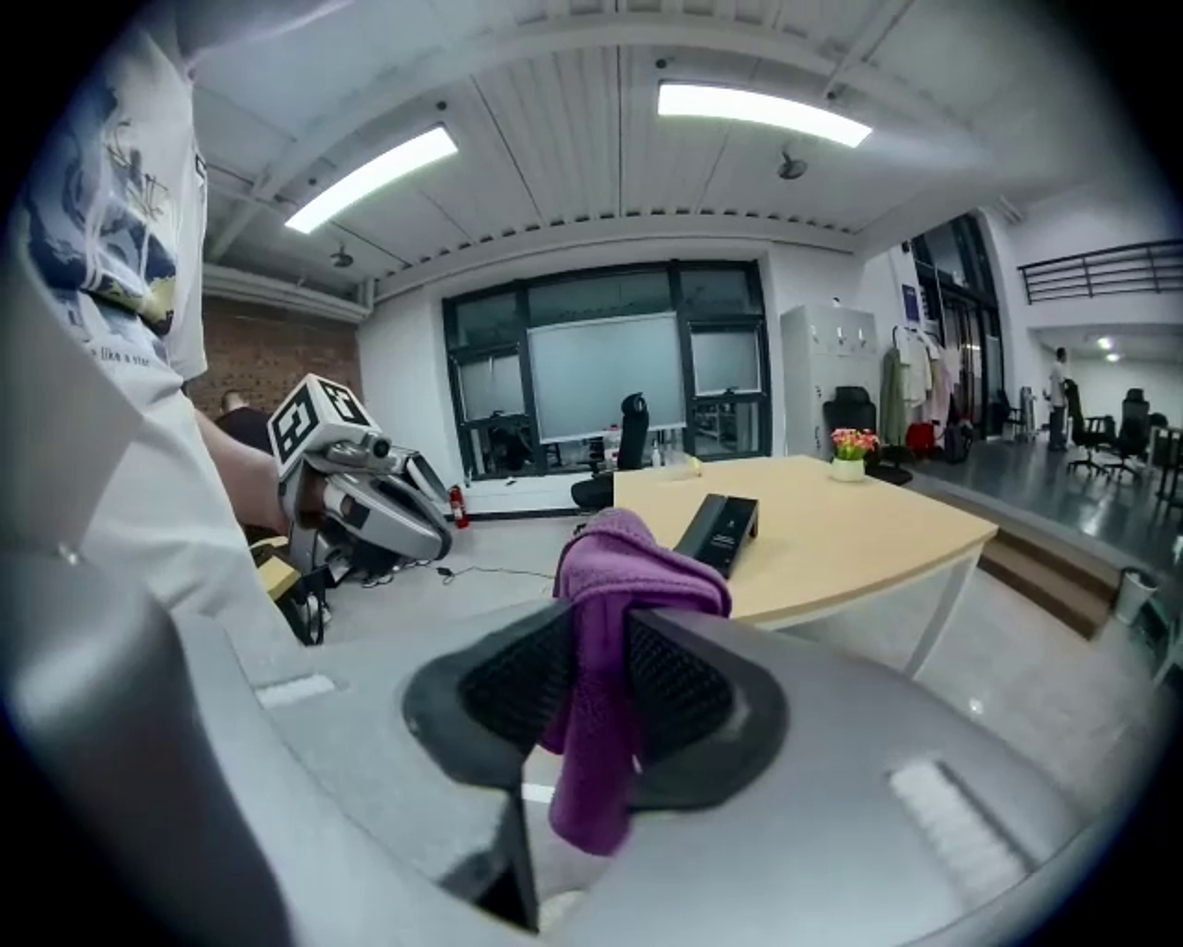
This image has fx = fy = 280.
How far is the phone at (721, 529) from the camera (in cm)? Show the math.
Actual size ≈ 10.7 cm
Edge pixels: (696, 514), (746, 543)
Size in pixels = √((746 − 696)² + (543 − 514)²) = 58 px
Distance = focal length × actual size ÷ size in pixels = 280 × 10.7 ÷ 58 = 51.7 cm
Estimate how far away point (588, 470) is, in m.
2.789
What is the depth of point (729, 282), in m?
2.462
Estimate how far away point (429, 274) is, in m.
2.165
